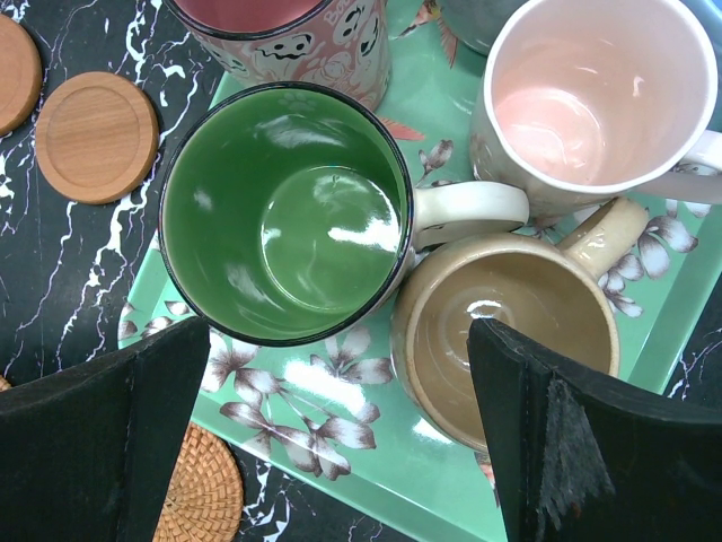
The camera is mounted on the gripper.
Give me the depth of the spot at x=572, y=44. 0.211 m.
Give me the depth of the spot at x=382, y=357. 0.273 m.
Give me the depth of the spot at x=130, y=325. 0.282 m.
